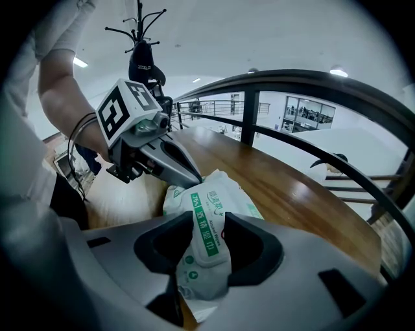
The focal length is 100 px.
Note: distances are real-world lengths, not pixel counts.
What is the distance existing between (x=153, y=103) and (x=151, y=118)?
2.9 centimetres

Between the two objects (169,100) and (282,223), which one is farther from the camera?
(169,100)

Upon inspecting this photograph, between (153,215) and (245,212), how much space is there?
0.517 feet

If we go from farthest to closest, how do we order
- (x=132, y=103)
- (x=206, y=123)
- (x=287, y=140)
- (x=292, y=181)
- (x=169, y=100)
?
(x=206, y=123) > (x=169, y=100) > (x=287, y=140) > (x=292, y=181) > (x=132, y=103)

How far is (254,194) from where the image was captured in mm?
181

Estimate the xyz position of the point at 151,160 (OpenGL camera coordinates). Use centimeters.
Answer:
(-7.6, 0.6, -12.3)

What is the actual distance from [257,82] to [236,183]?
40.1cm

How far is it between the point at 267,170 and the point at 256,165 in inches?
1.35

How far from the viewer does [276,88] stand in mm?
245

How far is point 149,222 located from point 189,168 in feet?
0.367

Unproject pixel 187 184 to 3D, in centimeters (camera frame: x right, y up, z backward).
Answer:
(-3.1, -3.1, -15.3)

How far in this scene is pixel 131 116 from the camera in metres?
0.087

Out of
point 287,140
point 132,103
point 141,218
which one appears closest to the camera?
point 132,103

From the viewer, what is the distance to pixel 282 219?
5.18 inches

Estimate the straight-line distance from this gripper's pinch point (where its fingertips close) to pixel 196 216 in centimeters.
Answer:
0.9

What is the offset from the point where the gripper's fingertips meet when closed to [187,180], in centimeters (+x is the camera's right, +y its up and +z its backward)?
(-2.4, 2.9, -4.2)

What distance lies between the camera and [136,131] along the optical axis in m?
0.111

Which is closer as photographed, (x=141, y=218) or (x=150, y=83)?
(x=141, y=218)

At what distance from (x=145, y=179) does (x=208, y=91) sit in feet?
2.184

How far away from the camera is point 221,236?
0.094 metres

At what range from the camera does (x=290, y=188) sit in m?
0.182

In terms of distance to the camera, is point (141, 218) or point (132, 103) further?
point (141, 218)

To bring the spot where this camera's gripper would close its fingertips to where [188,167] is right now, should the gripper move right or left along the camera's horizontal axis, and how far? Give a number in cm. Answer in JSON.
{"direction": "left", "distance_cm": 2.5}

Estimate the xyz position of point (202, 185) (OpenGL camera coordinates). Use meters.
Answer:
(-0.007, -0.030, -0.145)

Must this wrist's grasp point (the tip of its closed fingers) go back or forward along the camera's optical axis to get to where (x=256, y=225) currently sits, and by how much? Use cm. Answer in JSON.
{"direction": "back", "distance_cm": 4.0}

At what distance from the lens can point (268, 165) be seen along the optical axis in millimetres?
258

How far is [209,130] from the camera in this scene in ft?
1.910
